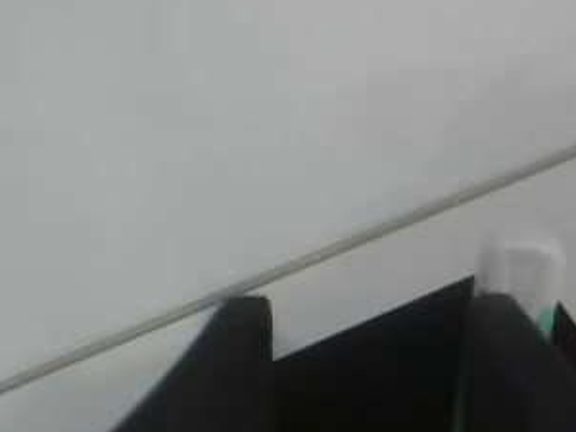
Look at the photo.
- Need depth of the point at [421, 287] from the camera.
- Roughly 0.295 m from the viewpoint.
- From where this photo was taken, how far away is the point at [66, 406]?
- Depth: 0.273 m.
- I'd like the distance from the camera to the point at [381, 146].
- Close to 0.327 m.
